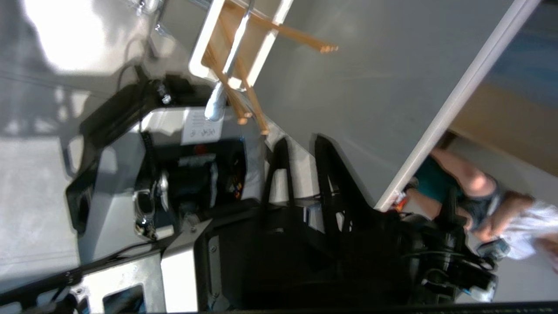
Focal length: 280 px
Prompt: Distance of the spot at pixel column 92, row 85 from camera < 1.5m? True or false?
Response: True

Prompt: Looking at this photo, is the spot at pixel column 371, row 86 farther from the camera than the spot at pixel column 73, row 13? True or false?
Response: False

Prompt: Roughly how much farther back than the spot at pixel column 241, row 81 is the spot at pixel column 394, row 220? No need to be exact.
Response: Approximately 0.35m

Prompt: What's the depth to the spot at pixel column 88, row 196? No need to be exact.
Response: Approximately 0.65m

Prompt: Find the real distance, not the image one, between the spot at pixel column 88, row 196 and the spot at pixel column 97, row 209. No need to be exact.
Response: Approximately 0.04m

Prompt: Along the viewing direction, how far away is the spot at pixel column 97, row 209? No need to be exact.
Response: Approximately 0.66m

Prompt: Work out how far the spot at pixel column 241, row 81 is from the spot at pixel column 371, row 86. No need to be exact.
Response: Approximately 0.14m

